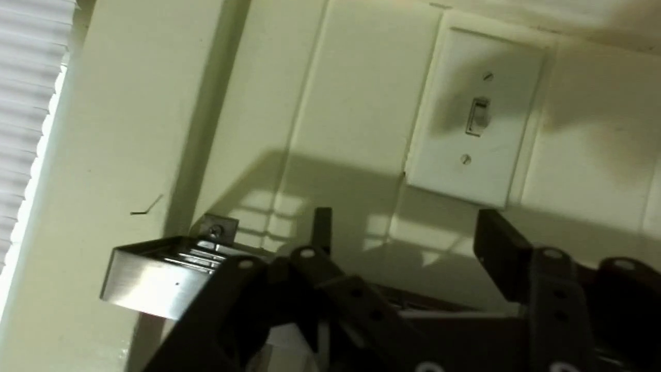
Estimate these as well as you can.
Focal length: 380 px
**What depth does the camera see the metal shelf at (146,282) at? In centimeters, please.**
17.5 cm.

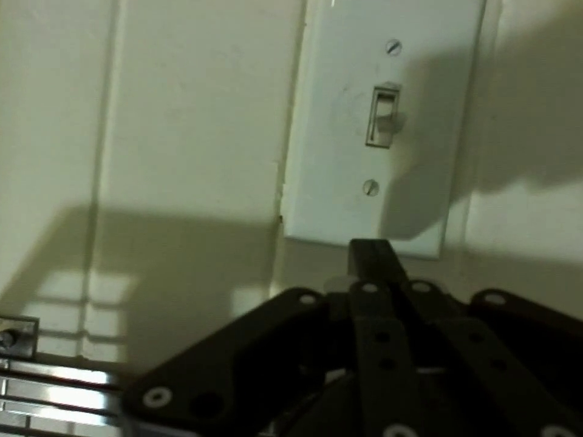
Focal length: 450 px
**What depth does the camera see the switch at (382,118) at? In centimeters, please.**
19.3 cm.

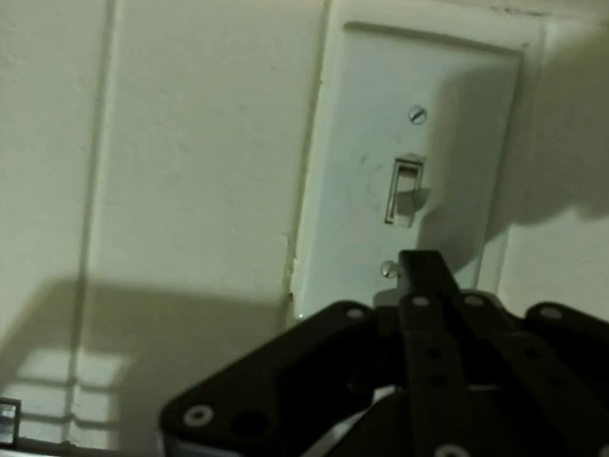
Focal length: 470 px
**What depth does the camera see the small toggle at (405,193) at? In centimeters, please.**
17.9 cm.

